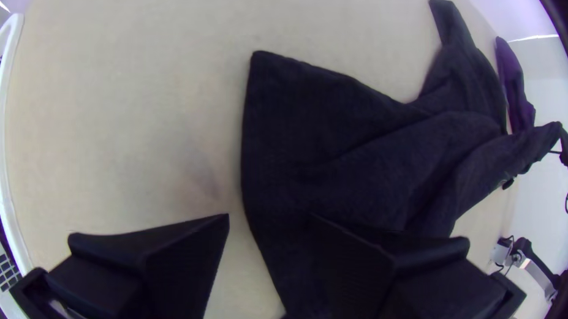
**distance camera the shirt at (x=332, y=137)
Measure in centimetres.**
Approx. 13.4 cm

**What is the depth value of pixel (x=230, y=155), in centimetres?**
Approx. 12.3 cm

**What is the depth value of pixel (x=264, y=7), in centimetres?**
Approx. 12.0 cm

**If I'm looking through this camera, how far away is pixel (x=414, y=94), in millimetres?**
Approx. 163 mm

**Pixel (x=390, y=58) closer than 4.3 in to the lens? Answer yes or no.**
No

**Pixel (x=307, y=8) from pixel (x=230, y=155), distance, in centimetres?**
Approx. 12.2 cm

